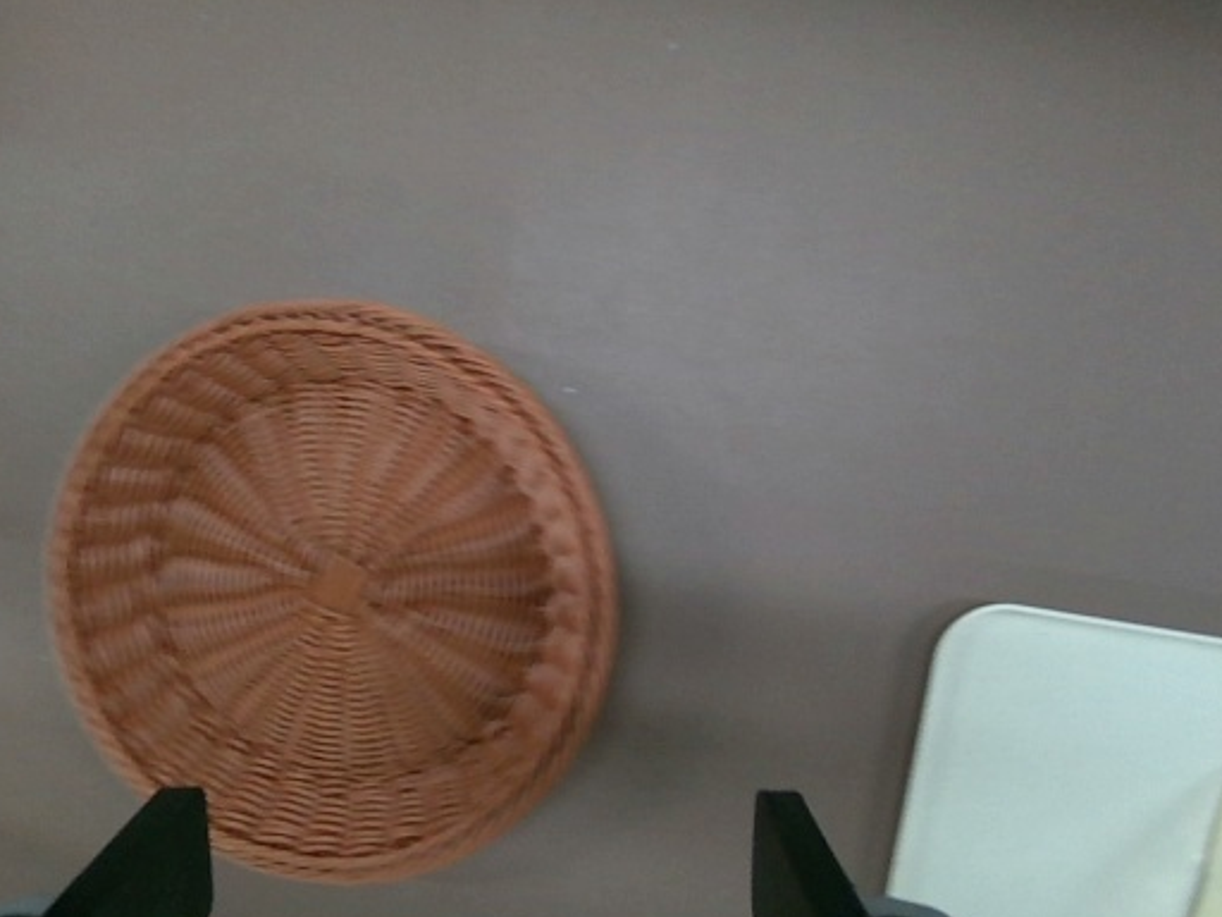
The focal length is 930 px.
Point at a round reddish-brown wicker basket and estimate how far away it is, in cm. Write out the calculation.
Location: (330, 569)
Edge pixels: (101, 415), (567, 761)
Apparent span = sqrt((567 - 101)**2 + (761 - 415)**2) = 580 px
True span ~ 28.9 cm
Distance = focal length * true span / apparent span = 930 * 28.9 / 580 = 46.3 cm
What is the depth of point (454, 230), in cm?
49.1
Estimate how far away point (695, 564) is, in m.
0.492
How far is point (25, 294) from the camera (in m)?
0.521
